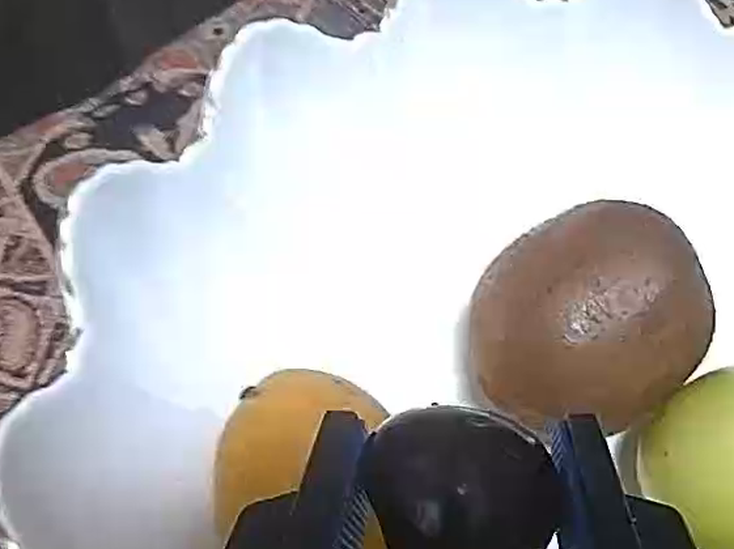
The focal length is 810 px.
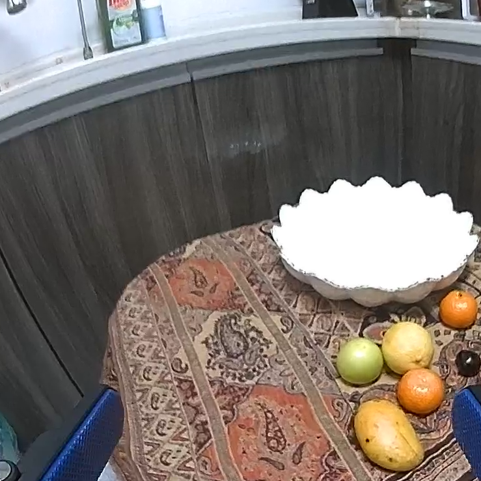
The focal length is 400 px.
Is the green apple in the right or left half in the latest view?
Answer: right
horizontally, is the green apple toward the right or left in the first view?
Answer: right
